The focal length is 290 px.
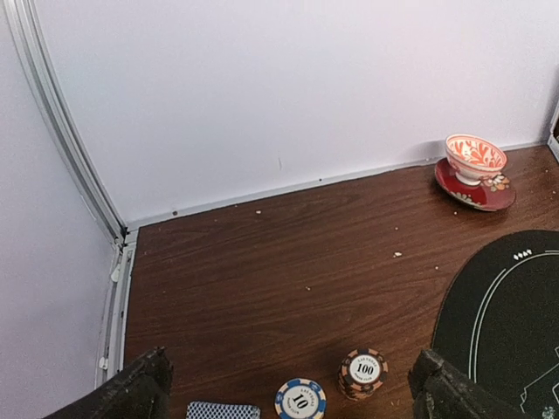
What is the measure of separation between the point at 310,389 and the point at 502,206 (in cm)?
40.6

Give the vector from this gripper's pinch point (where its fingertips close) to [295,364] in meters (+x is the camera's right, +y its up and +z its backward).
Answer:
(0.007, -0.094, -0.179)

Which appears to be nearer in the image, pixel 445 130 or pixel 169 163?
pixel 169 163

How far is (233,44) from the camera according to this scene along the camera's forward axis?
13.41 inches

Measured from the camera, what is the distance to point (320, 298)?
328 mm

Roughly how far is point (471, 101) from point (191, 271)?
58.8cm

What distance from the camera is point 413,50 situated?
15.50 inches

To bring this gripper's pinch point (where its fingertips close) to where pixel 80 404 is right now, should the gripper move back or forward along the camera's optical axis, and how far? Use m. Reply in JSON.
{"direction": "back", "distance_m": 0.041}

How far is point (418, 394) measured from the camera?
84mm

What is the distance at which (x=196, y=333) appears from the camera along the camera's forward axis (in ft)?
1.000

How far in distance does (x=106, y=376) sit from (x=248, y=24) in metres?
0.475

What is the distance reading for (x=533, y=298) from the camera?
0.913ft

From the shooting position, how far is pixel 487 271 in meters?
0.321

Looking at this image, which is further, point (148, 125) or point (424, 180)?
point (424, 180)

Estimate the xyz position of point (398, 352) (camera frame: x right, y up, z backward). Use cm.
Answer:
(11.5, -13.9, -26.9)

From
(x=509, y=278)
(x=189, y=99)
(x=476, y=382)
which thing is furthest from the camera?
(x=189, y=99)

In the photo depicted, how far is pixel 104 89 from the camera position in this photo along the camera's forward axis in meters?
0.328

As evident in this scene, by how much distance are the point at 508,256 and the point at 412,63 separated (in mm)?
336

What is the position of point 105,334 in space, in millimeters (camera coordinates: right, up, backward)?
(-242, -154, -318)

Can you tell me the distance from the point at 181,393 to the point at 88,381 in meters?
0.126

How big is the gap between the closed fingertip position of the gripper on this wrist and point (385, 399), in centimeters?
20.6

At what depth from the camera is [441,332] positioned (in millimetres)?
275

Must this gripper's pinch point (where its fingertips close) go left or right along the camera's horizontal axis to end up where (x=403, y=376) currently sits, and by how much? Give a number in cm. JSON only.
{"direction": "right", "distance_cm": 11.4}

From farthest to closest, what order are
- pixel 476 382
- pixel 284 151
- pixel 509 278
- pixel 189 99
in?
pixel 284 151
pixel 189 99
pixel 509 278
pixel 476 382

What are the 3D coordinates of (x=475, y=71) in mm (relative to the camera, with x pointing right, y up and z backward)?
(357, 280, -433)

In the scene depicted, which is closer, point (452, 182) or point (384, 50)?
point (384, 50)

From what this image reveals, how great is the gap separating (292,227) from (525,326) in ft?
1.122
